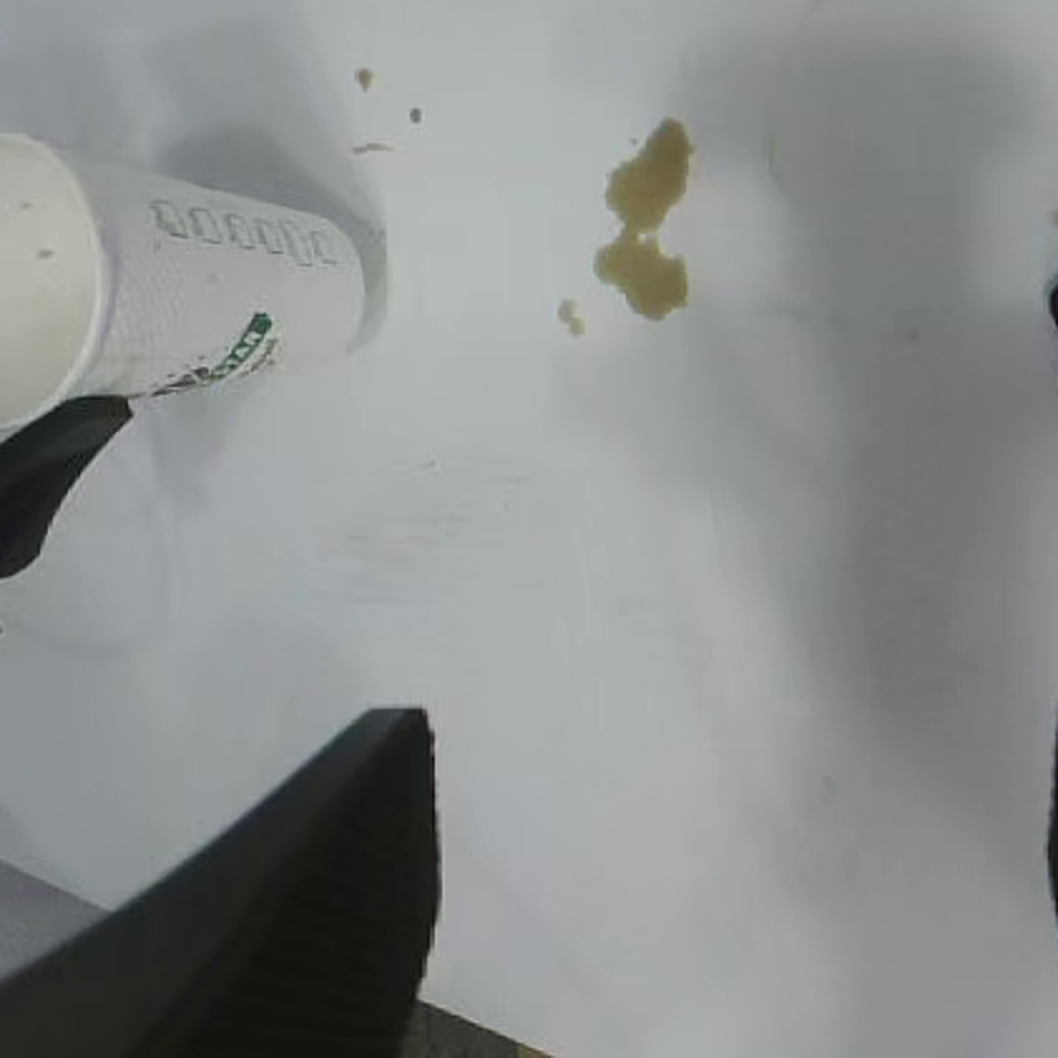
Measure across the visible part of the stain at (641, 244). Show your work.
True size: about 5.3 cm
Opposite edges: (639, 312), (645, 144)
Apparent size = sqrt((645 - 639)^2 + (312 - 144)^2) = 168 px
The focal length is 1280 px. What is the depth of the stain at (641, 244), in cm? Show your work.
Depth = focal length * true size / apparent size = 1280 * 5.3 / 168 = 40.4 cm
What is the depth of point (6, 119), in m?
0.63
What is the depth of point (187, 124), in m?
0.55
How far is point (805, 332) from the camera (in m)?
0.38
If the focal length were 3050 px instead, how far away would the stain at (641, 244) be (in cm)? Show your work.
Depth = focal length * true size / apparent size = 3050 * 5.3 / 168 = 96.2 cm
